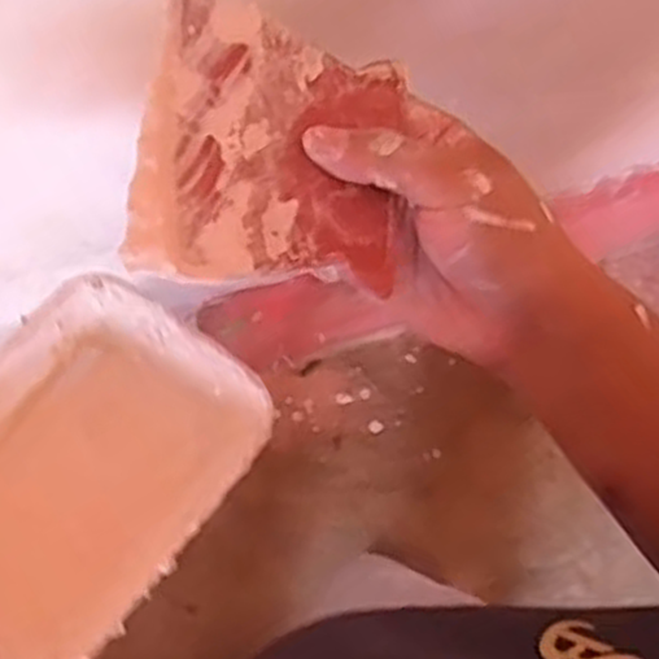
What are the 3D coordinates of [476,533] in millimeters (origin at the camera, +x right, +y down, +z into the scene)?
(227, 320, 1574)

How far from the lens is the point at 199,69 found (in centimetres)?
38.1

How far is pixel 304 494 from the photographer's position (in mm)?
1582

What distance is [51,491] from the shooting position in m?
0.465

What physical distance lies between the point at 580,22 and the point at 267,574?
3.038 ft

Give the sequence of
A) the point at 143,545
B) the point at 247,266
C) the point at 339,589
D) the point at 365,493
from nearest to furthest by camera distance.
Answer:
the point at 247,266, the point at 143,545, the point at 339,589, the point at 365,493

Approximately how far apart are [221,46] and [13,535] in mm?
248

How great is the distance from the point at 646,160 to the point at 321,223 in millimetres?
1094

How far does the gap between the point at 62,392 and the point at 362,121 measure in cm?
20.2

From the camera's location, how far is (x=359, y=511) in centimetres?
158.3

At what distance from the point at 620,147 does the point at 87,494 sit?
42.02 inches

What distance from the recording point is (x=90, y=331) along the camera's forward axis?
485 mm

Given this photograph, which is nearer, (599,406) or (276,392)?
(599,406)

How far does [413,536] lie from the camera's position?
1.582m

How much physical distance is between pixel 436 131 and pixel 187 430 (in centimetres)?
19.0

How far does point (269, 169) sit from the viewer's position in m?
0.379

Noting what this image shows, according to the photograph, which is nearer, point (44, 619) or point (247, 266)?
point (247, 266)

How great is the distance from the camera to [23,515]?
0.459 meters

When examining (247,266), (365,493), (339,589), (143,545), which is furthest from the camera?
(365,493)

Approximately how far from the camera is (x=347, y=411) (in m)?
1.600

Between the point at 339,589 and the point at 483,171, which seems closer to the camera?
the point at 483,171

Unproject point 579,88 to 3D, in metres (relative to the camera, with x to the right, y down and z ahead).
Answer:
(0.318, -0.311, 1.275)

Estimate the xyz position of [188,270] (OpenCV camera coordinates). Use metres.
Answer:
(-0.052, -0.022, 0.354)
